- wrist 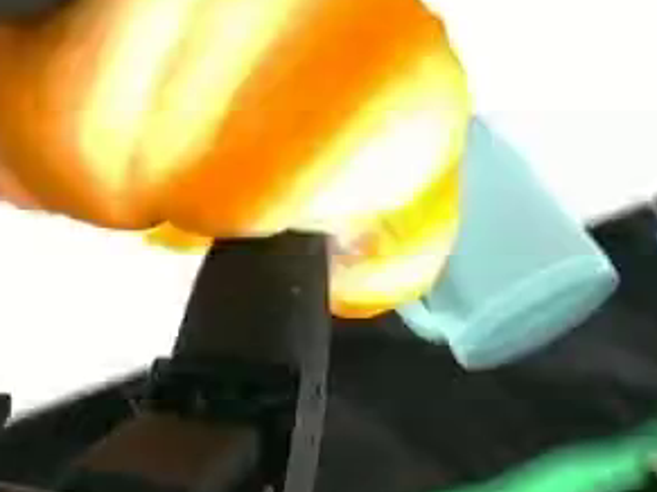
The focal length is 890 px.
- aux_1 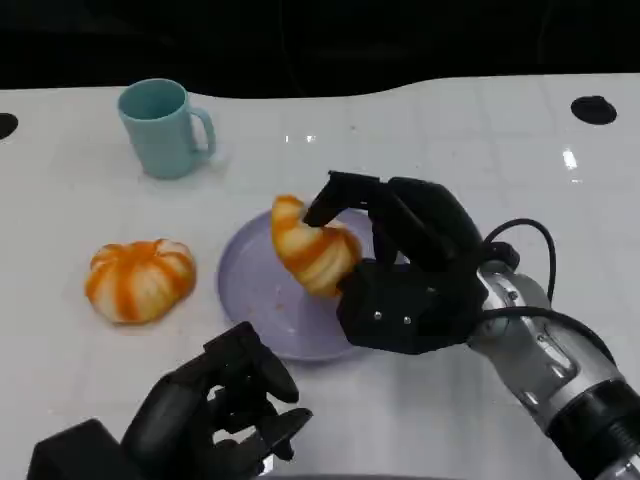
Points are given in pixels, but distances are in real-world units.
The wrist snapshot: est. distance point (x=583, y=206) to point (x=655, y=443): 52.4 cm.
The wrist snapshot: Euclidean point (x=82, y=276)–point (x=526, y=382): 64.2 cm.
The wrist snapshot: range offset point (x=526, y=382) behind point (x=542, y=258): 52.1 cm.
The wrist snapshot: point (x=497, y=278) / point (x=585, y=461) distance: 62.5 cm.
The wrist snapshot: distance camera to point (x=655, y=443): 104.6 cm.
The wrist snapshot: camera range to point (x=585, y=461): 95.7 cm.
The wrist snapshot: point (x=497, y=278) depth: 40.1 cm.
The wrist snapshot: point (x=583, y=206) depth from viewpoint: 63.0 cm.
